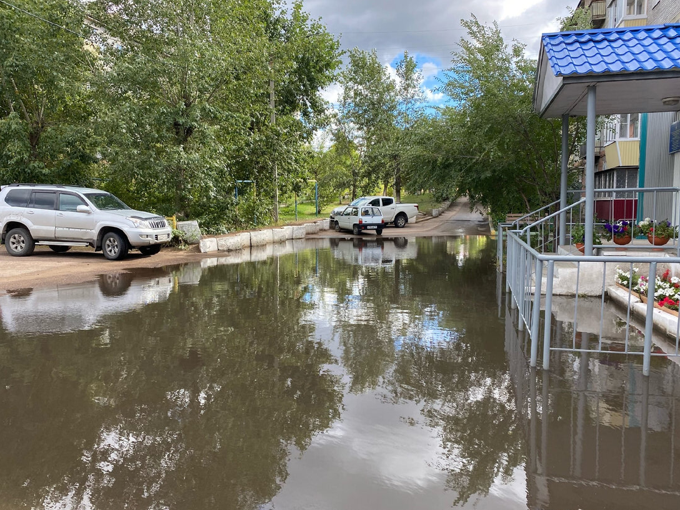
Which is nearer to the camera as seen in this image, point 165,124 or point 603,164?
point 165,124

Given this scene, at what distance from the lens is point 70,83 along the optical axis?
20.3 m

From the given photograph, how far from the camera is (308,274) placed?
46.0 ft

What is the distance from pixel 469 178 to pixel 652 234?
26.4 feet

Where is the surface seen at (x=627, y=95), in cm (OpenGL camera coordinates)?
(502, 279, -1021)

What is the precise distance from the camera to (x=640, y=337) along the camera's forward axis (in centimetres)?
750

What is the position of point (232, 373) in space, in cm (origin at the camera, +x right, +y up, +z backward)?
(-113, -124, -604)

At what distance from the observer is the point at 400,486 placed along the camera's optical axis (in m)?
3.78

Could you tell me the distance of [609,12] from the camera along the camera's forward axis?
30.1 metres

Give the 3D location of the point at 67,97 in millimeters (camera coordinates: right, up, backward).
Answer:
(-9973, 5779, -21075)

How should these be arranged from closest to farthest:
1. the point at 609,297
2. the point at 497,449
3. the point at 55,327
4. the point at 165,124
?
the point at 497,449, the point at 55,327, the point at 609,297, the point at 165,124

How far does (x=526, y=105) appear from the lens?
52.3 ft

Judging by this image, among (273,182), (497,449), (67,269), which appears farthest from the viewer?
(273,182)

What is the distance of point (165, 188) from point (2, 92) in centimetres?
673

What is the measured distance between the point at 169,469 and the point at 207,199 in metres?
18.1

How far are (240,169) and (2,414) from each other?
21.6 m

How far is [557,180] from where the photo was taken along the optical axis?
58.9 feet

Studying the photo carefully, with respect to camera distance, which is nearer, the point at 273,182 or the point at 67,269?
the point at 67,269

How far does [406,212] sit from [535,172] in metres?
16.5

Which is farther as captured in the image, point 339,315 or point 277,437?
point 339,315

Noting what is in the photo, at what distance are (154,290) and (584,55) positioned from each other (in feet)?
28.2

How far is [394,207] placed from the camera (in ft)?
112

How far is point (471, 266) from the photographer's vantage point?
51.7 ft
